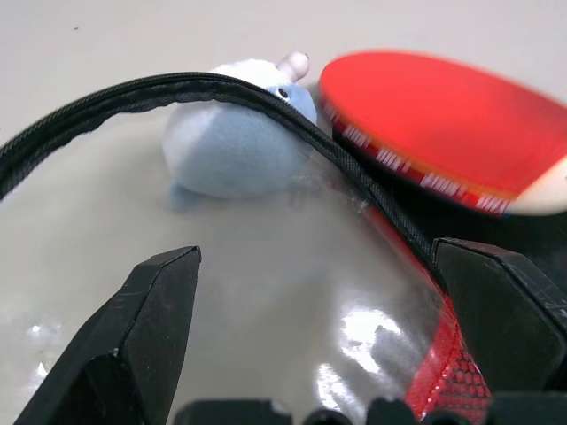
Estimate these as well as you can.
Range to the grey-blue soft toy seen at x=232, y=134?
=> About 0.158 m.
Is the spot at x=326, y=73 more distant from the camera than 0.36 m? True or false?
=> False.
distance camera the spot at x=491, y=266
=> Estimated at 0.076 m.
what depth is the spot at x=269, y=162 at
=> 0.170 m.
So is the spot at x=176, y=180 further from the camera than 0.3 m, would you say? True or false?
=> False.
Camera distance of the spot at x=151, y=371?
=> Looks like 0.067 m.
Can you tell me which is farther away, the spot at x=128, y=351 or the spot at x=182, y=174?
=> I'd go with the spot at x=182, y=174.
